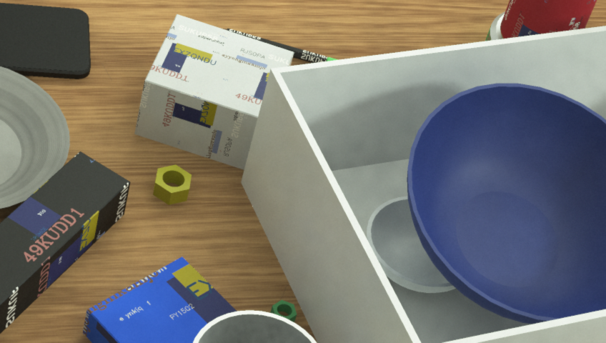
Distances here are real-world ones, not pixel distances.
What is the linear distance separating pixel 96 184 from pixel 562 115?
350mm

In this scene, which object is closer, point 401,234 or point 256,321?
point 256,321

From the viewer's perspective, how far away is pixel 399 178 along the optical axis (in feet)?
4.391

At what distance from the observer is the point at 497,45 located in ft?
4.234

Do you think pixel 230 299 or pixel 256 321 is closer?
pixel 256 321

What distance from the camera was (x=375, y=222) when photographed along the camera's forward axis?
1.274m

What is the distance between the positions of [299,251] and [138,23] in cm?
28.8

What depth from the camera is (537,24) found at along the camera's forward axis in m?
1.388

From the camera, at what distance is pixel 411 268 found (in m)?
1.270

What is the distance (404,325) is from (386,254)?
0.644 ft

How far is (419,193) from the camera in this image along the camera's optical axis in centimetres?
123.7

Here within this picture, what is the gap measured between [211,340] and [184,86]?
24.0cm

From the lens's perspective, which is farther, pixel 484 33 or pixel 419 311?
pixel 484 33

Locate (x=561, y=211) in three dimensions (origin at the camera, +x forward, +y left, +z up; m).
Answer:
(1.291, -0.195, -0.030)

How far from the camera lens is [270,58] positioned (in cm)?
132.0

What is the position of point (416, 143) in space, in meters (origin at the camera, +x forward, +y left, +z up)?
(1.215, -0.080, 0.020)

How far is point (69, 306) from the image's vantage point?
1190mm
